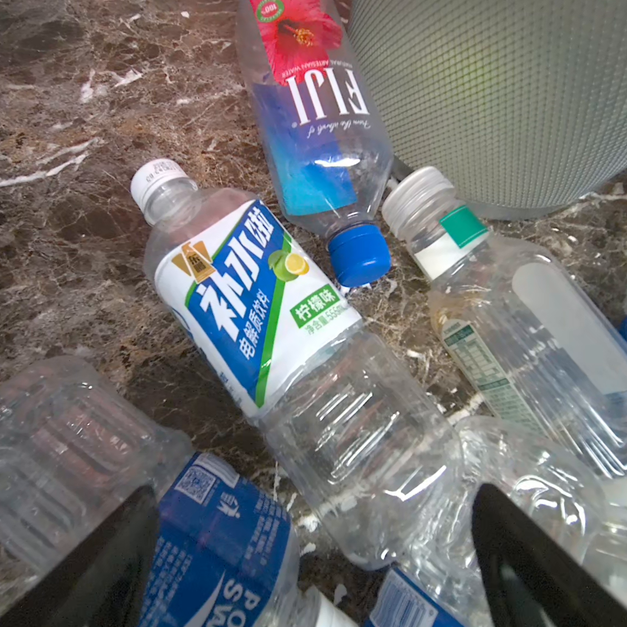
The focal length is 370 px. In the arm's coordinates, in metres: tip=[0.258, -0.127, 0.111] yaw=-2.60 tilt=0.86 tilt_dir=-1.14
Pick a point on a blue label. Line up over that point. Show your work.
Blue label: pixel (218, 539)
Spot straight below the gripper: (283, 482)
Gap right in the image ≈ -0.025 m
Gap up in the image ≈ -0.013 m
Image right, in the arm's axes = (cos(yaw), sin(yaw)) = (cos(-2.60), sin(-2.60)) = (-0.857, -0.516)
Image up, in the arm's axes = (-sin(yaw), cos(yaw)) = (0.516, -0.857)
Move = gap right × image right + gap up × image up = -0.025 × (-0.857, -0.516) + (-0.013) × (0.516, -0.857) = (0.015, 0.024) m
Target = tip + move = (0.258, -0.127) + (0.015, 0.024) = (0.273, -0.103) m
Distance to move = √(0.015² + 0.024²) = 0.028 m
Already lined up (within 0.02 m)? 0.028 ≥ 0.02, so no
